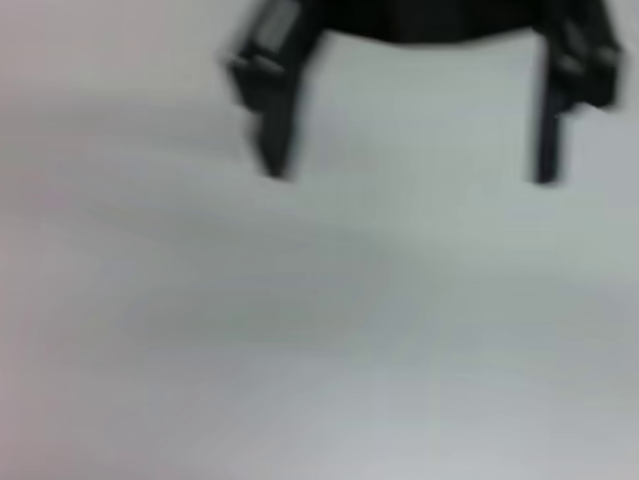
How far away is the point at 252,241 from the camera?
43.8cm

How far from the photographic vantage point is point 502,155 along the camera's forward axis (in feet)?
1.650

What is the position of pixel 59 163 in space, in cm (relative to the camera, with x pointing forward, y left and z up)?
(46.4, 12.1, 3.6)

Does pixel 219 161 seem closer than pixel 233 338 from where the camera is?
No

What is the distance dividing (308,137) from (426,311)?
12.7 cm

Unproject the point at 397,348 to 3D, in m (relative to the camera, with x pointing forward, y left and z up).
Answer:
(0.400, -0.032, -0.045)

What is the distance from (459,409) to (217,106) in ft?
0.713

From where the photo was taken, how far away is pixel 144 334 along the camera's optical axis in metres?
0.393

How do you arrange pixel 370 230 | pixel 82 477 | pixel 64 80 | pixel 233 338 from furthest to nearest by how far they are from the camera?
pixel 64 80, pixel 370 230, pixel 233 338, pixel 82 477

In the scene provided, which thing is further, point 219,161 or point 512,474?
point 219,161

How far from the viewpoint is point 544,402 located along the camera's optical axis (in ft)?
1.263

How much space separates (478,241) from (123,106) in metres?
0.193

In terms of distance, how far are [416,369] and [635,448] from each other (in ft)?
0.295

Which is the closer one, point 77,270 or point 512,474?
point 512,474

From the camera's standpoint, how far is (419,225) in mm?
457

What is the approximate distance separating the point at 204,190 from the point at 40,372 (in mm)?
124

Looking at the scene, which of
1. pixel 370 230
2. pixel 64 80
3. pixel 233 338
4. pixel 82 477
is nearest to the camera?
pixel 82 477

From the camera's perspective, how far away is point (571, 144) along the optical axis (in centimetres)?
51.5

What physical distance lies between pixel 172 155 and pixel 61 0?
0.153 metres

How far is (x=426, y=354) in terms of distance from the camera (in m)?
0.399

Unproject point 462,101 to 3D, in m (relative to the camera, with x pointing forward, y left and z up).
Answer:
(0.537, -0.080, 0.077)

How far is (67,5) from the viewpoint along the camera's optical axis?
22.23 inches

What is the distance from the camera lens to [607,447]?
371 millimetres
